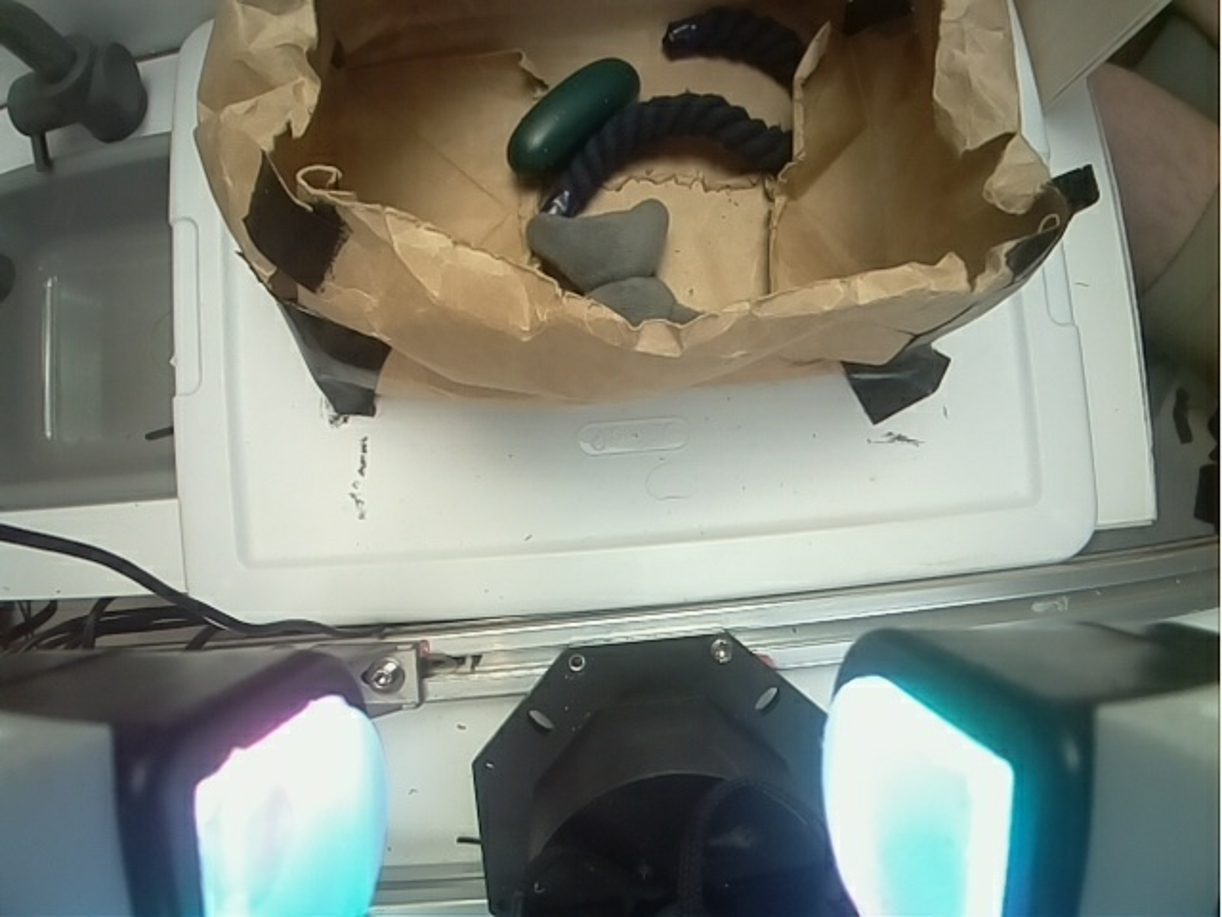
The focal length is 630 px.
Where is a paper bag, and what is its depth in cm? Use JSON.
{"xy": [358, 119], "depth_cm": 27.6}
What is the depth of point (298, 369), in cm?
28.5
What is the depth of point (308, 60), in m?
0.18
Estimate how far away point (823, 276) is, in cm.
27.1
